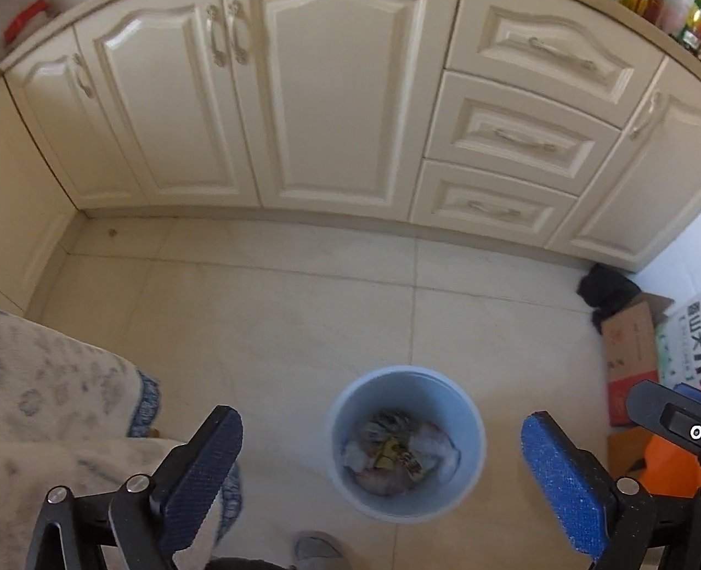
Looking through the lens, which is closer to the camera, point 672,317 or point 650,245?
point 672,317

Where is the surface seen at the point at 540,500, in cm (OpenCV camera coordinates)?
(43.5, 49.2, 60.3)

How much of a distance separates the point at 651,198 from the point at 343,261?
833 millimetres

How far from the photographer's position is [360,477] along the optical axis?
60.2 centimetres

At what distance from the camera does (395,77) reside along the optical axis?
0.531 meters

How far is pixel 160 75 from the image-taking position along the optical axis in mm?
525

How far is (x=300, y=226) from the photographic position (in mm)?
941

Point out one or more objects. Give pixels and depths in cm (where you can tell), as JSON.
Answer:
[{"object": "light blue trash bin", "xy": [348, 414]}, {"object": "blue-patterned cloth", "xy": [22, 396]}, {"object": "gold wrapper", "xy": [391, 454], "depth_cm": 62.3}, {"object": "cardboard box", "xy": [631, 354], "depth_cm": 67.9}]

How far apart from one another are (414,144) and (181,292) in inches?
25.98

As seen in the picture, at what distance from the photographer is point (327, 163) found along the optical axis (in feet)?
2.401

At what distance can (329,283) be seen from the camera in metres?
0.852

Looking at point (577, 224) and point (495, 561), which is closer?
point (495, 561)

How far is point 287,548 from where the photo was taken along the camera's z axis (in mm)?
548

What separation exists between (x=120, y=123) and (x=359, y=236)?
69.4 cm

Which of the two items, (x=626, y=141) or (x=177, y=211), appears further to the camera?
(x=177, y=211)

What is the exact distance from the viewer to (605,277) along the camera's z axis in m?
0.876

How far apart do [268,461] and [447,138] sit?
0.746m

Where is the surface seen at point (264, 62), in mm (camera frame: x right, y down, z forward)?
(-162, -403, 519)
